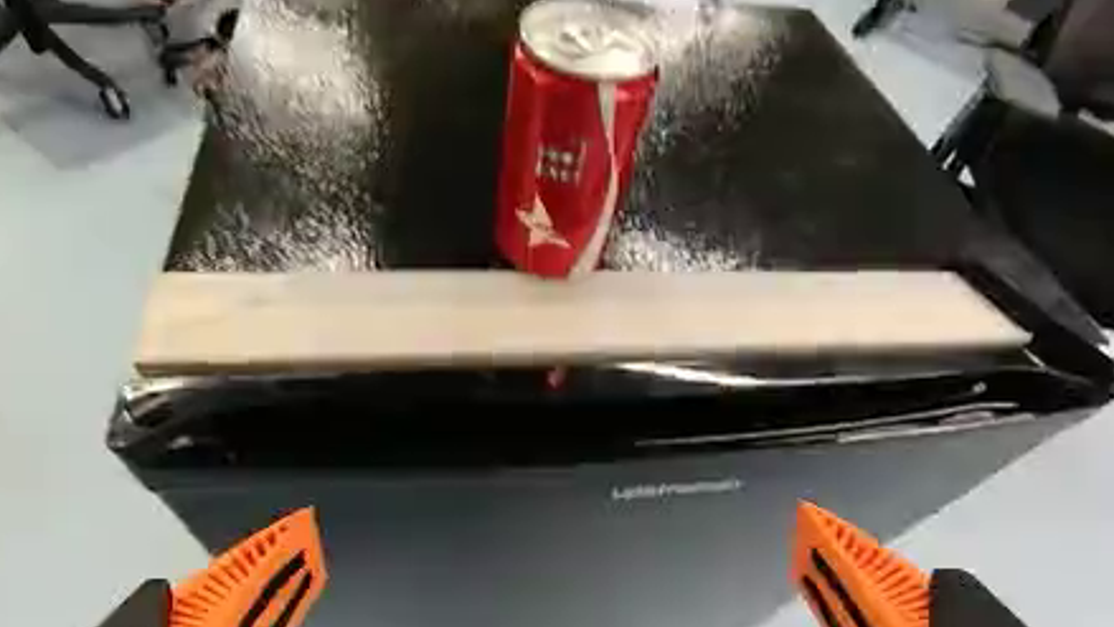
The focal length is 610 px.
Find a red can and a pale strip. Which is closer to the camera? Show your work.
Red can: at (572, 166), depth ≈ 24.5 cm
Pale strip: at (813, 318), depth ≈ 31.1 cm
Compare the depths: 24.5 < 31.1
Closer to the camera: red can
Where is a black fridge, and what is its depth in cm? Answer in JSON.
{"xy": [511, 557], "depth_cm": 35.7}
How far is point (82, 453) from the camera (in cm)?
101.6
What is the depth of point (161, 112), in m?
1.581
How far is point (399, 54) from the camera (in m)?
0.406
